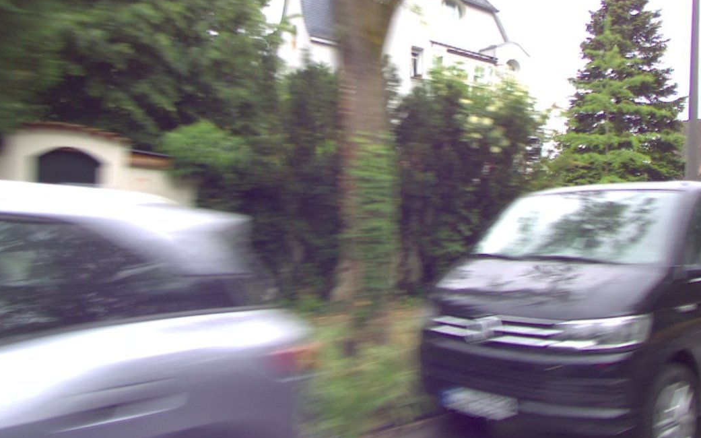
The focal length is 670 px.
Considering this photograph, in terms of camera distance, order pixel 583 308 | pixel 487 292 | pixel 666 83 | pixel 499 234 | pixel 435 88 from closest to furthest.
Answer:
pixel 583 308 → pixel 487 292 → pixel 499 234 → pixel 435 88 → pixel 666 83

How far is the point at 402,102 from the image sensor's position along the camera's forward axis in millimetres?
11174

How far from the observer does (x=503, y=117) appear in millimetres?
12989

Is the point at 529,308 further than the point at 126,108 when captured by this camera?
No

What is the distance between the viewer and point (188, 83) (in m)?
14.9

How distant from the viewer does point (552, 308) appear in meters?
4.27

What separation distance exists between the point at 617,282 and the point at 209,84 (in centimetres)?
1225

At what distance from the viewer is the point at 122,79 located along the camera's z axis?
14.0 m

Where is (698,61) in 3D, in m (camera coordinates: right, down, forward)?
(9.77, -4.24, 19.10)

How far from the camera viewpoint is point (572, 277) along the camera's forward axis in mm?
4441

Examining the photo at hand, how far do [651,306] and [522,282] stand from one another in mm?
844

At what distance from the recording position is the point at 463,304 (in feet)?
15.6

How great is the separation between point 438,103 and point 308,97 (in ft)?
9.48

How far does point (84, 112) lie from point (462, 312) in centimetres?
1169

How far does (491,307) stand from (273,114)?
21.8 ft

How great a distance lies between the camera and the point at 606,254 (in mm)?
4634

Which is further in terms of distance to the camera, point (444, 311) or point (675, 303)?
point (444, 311)

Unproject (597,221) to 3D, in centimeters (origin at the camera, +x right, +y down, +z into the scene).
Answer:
(233, 2, 637)

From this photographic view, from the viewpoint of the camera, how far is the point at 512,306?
4.39m

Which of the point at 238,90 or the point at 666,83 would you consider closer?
the point at 238,90

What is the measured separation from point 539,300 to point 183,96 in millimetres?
12452

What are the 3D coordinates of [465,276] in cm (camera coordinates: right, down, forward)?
(85, 41, 496)

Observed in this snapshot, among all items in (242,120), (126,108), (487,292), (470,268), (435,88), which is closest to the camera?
(487,292)
